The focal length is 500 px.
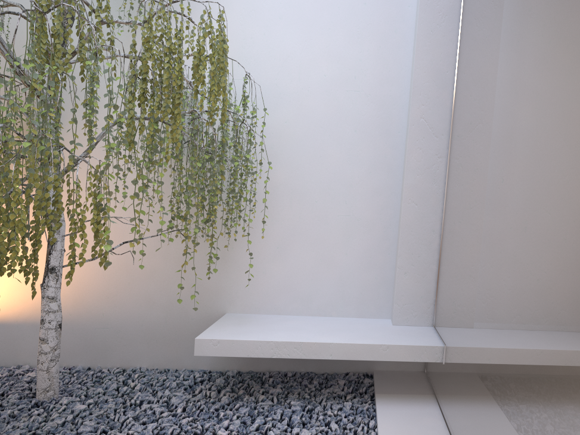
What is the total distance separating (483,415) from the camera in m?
1.91

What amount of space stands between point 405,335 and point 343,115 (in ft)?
5.25

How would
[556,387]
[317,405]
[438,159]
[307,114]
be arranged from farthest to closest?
[307,114], [438,159], [317,405], [556,387]

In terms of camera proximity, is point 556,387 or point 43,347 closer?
point 556,387

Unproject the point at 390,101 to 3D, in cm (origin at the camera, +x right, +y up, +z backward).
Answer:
(69, 83, -357)

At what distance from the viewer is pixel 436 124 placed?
334cm

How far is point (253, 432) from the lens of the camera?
274 cm

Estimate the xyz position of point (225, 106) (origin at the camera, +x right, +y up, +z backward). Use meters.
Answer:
(-0.34, 0.59, -2.94)

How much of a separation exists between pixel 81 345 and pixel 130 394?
0.73 meters

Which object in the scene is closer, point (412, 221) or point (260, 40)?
point (412, 221)

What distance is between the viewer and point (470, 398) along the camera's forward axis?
216 centimetres

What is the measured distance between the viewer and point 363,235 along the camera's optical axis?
3611mm

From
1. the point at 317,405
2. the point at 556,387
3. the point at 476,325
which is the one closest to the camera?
the point at 556,387

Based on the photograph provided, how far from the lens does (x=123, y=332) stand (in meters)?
3.85

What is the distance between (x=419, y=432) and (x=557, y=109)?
1.90 meters

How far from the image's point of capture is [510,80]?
6.37 ft

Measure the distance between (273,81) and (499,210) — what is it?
2181mm

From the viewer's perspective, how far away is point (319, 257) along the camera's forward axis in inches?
144

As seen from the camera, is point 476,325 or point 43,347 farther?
point 43,347

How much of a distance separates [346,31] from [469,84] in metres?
1.14

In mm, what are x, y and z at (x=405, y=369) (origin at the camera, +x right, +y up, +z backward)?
(850, -1125, -3587)

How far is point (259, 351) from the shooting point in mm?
3029

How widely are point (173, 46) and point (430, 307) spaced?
7.21 ft
